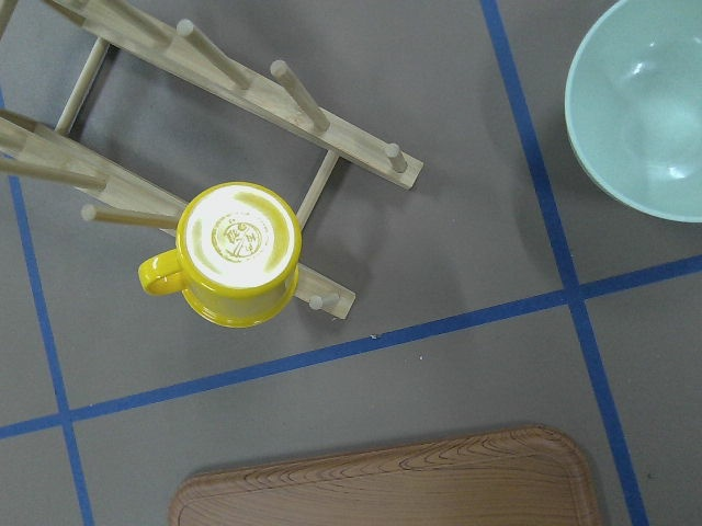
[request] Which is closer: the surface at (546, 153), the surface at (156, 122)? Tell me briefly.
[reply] The surface at (546, 153) is closer.
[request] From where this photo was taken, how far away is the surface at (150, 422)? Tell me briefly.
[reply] Its depth is about 0.399 meters.
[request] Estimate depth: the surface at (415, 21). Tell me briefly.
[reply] I'd estimate 0.357 meters.
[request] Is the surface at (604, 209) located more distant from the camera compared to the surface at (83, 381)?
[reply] no
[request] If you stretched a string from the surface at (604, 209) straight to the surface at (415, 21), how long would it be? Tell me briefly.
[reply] About 0.183 meters apart.
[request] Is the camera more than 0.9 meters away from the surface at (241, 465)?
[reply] no
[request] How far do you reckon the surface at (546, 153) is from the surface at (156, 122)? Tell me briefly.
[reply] roughly 0.291 meters
